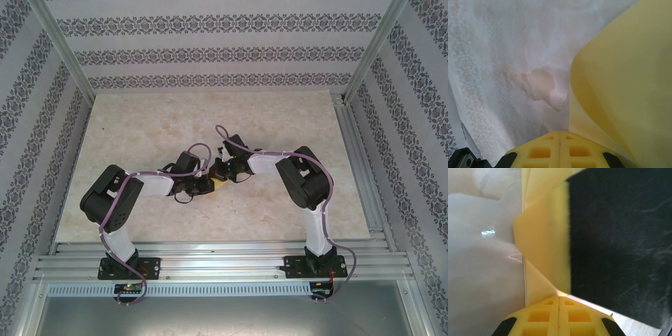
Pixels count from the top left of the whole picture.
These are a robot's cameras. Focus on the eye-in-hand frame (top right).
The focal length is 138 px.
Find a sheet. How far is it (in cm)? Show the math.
Location: (623, 87)
Endpoints: (620, 15), (620, 154)
Apparent size = 154 - 15 = 139 px
Physical size ≈ 6.1 cm
Distance from the camera = focal length · physical size / apparent size = 138 · 6.1 / 139 = 6.1 cm
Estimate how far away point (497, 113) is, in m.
0.182
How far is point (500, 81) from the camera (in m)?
0.145
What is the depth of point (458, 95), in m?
0.389
